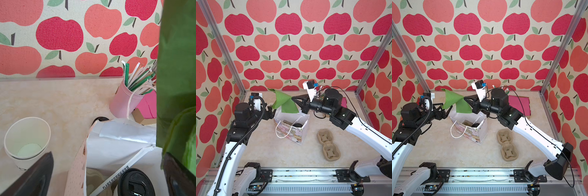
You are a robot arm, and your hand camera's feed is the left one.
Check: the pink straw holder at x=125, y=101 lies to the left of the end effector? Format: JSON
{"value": false}
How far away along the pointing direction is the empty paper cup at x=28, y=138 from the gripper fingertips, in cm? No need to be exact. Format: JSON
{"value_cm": 19}
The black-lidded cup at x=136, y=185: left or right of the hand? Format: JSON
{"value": "right"}
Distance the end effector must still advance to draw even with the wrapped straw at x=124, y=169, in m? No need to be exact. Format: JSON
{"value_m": 0.12}
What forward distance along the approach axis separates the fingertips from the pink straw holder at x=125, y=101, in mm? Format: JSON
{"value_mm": 355}
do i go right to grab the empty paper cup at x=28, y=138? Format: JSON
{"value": false}
